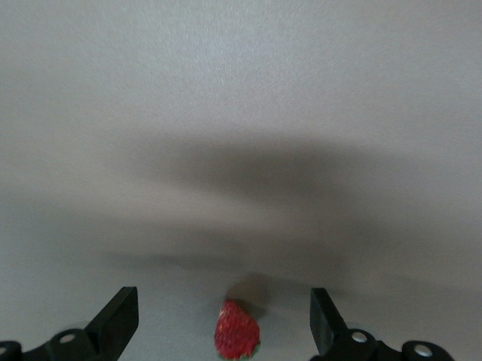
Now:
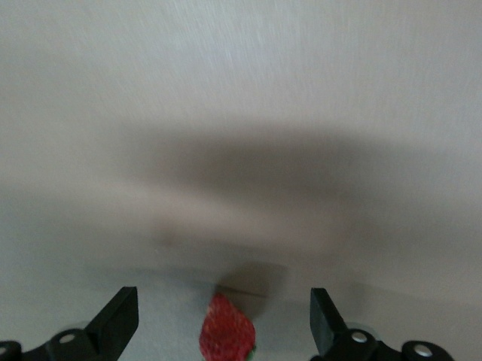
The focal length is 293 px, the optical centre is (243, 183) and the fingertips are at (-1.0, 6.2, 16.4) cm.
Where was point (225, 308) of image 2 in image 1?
[234, 311]
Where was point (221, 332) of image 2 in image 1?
[232, 331]
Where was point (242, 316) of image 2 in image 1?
[249, 316]
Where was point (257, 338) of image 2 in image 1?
[261, 334]
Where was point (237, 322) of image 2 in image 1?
[244, 322]
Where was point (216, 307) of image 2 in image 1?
[227, 311]
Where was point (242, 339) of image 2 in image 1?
[248, 336]
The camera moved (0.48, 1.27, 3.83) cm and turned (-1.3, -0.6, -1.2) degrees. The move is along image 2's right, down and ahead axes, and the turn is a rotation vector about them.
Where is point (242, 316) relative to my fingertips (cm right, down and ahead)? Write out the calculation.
In image 1: (249, 316)
Lens distortion: small
Corrected for the turn = (249, 316) rotated by (1.3, 0.6, 1.2) degrees = (249, 308)
Parallax in y = 308 - 316 = -8 px, too small to triangulate
Depth: about 15.6 cm
Right of the camera = (x - centre x) * depth / focal length = (242 - 243) * 15.6 / 293 = -0.1 cm
Down from the camera = (y - centre y) * depth / focal length = (316 - 183) * 15.6 / 293 = 7.1 cm
From the fingertips = (right, down, depth) - fingertips = (-0.1, 7.1, 15.6) - (-1.0, 6.2, 16.4) = (0.9, 0.9, -0.8) cm
Between the fingers? yes
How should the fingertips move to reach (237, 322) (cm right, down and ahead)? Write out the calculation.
In image 1: (244, 322)
Lens distortion: small
Corrected for the turn = (244, 322) rotated by (1.3, 0.6, 1.2) degrees = (244, 314)
Parallax in y = 314 - 322 = -8 px, too small to triangulate
Depth: about 15.0 cm
Right of the camera = (x - centre x) * depth / focal length = (237 - 243) * 15.0 / 293 = -0.3 cm
Down from the camera = (y - centre y) * depth / focal length = (322 - 183) * 15.0 / 293 = 7.1 cm
From the fingertips = (right, down, depth) - fingertips = (-0.3, 7.1, 15.0) - (-1.0, 6.2, 16.4) = (0.7, 0.9, -1.4) cm
Between the fingers? yes
